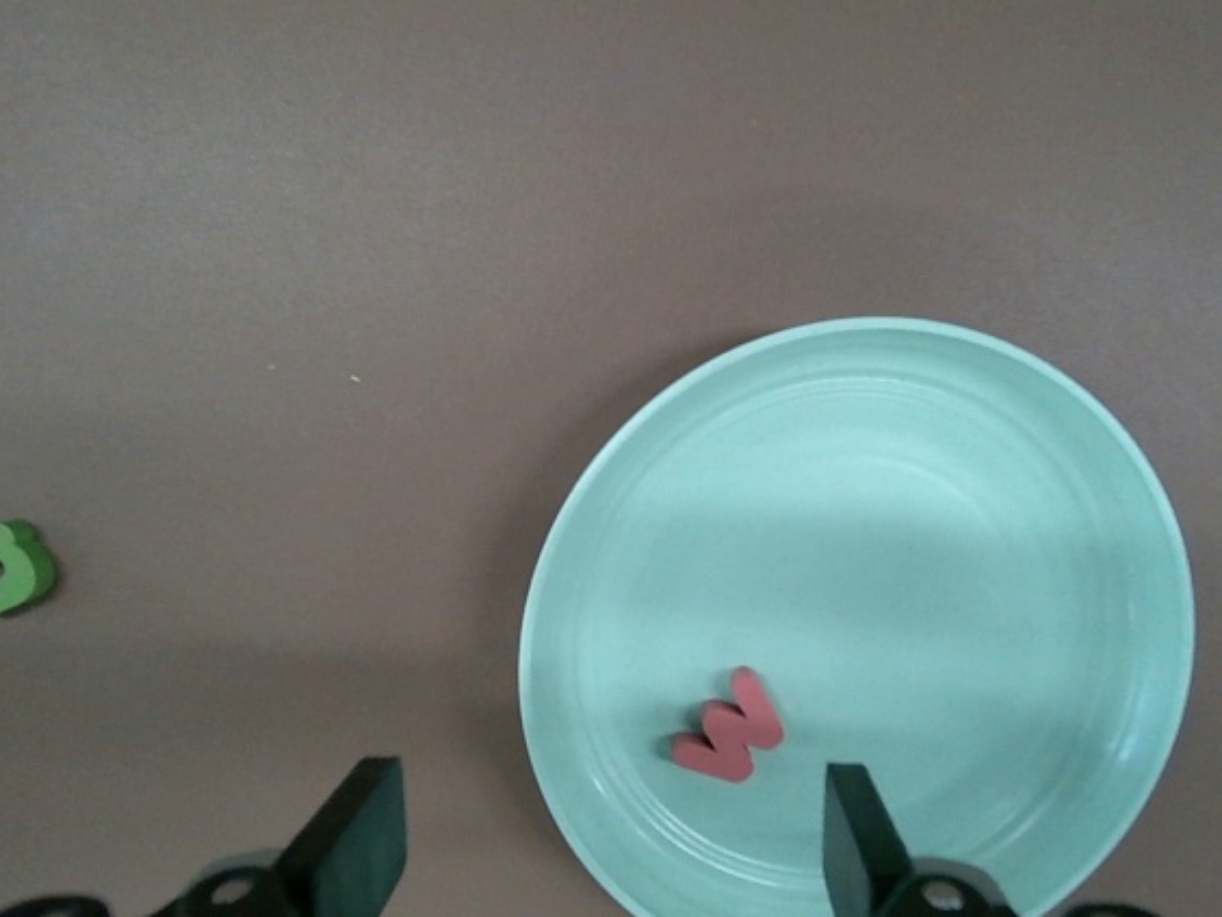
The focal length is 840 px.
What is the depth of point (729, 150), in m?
0.242
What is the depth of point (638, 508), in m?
0.244
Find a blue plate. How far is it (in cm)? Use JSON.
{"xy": [882, 514], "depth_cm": 25.6}
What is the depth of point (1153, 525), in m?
0.243
